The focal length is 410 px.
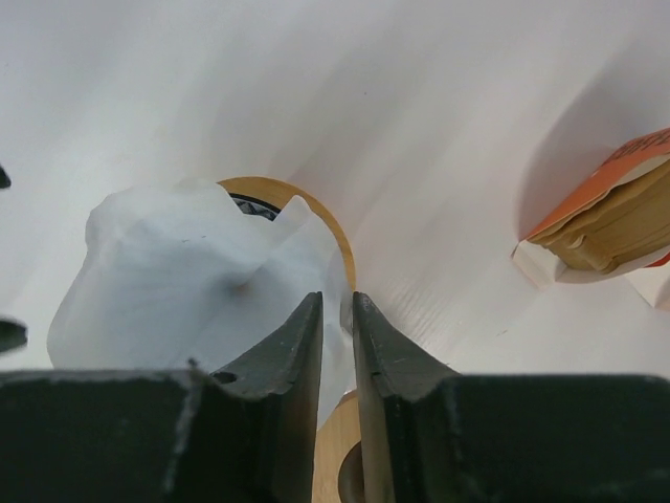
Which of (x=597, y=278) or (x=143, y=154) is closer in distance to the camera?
(x=597, y=278)

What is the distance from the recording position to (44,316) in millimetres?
374

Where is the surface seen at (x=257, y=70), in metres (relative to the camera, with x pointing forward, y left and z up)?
(0.361, 0.073, 0.162)

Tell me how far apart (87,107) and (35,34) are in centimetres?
7.3

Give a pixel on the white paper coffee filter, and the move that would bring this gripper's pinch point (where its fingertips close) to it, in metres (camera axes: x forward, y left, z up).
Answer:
(179, 277), offset (0.016, 0.064, 0.007)

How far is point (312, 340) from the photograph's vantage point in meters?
0.103

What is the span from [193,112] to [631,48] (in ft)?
1.317

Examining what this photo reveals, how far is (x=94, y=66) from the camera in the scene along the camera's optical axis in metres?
0.355

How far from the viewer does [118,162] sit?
1.194 ft

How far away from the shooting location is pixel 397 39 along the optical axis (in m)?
0.361

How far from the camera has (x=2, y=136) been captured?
1.174 feet

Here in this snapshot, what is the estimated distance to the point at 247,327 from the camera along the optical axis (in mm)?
193

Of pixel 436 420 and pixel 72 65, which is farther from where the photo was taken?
pixel 72 65

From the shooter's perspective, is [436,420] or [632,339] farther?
[632,339]

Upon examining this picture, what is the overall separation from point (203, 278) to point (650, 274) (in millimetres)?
409

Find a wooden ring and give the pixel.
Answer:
(316,215)

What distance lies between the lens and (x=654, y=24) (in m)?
0.368

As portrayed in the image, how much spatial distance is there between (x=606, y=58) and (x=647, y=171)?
0.160 meters

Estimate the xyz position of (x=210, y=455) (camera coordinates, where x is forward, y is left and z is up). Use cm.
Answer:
(3.5, 1.1, -1.8)
